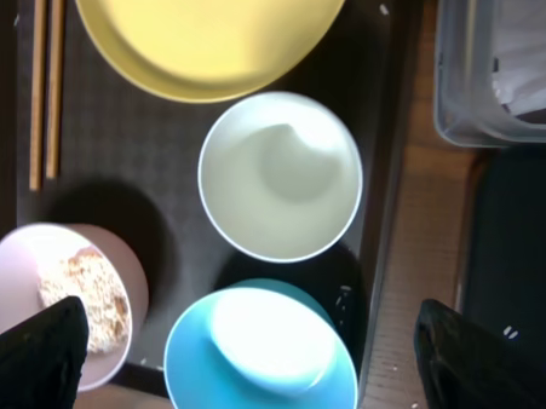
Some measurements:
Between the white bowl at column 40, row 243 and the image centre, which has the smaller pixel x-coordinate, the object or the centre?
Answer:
the object
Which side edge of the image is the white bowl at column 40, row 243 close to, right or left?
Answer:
left
